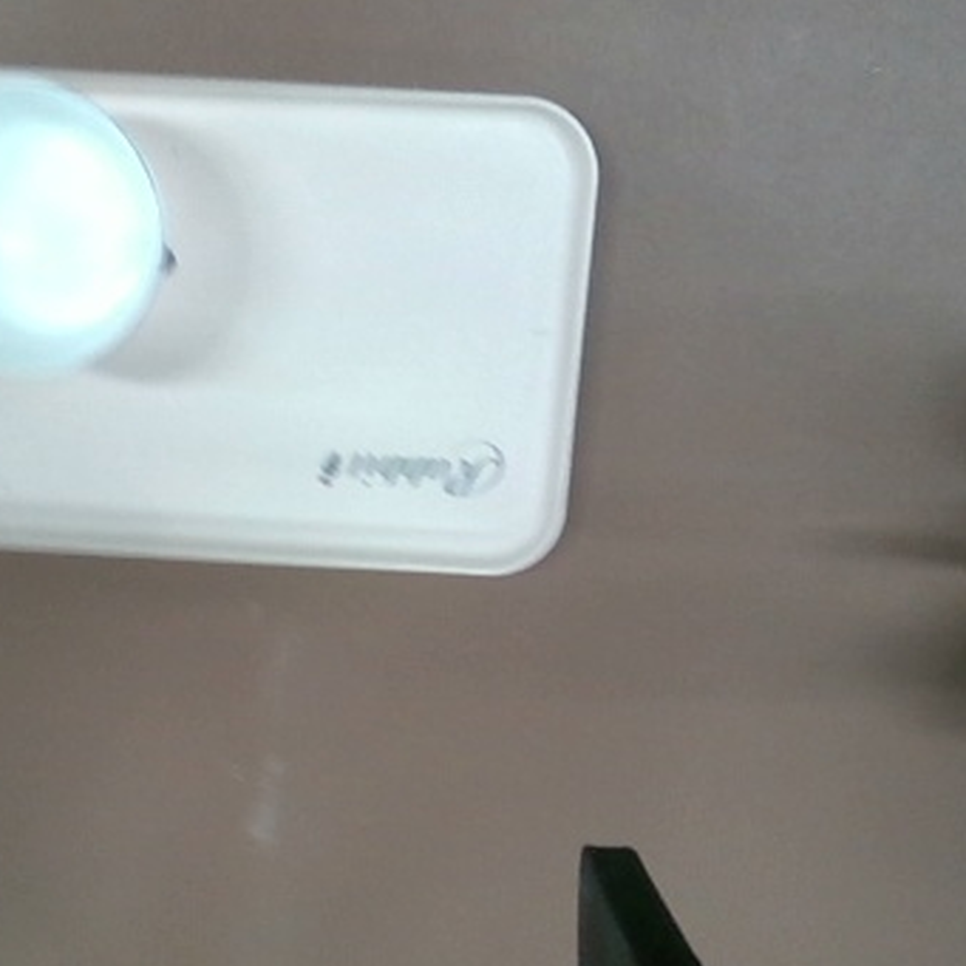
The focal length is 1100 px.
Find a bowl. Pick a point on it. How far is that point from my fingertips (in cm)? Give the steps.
Where the fingertips would meet: pixel (260, 872), depth ≈ 16.4 cm
Bowl: pixel (12, 225), depth ≈ 49.3 cm
Ahead = object depth − fingertip depth = 49.3 − 16.4 = 32.9 cm
Right of the fingertips ≈ -13.2 cm
Down from the fingertips ≈ -16.7 cm
Distance = √(ahead² + right² + down²) = √(32.9² + (-13.2)² + (-16.7)²) = 39.2 cm
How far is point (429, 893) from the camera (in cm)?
58.4
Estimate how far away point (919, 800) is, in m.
0.56
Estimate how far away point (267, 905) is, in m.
0.59
